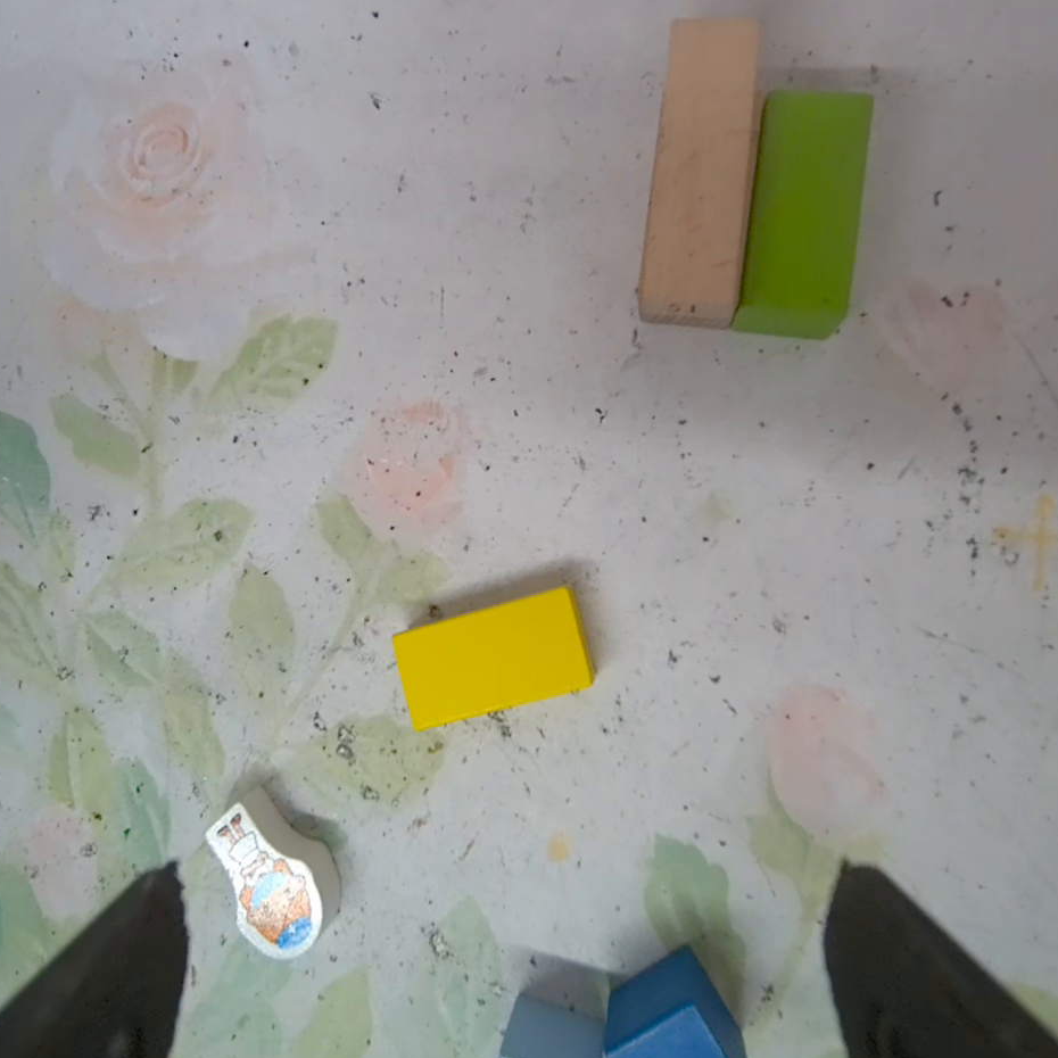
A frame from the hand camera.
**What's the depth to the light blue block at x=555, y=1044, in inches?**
9.0

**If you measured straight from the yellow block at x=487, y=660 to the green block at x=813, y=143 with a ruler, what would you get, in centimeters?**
17.3

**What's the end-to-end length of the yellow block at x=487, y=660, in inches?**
2.4

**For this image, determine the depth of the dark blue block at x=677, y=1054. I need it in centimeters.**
21.1

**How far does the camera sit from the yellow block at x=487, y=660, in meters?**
0.242

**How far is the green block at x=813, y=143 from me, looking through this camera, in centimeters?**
21.8

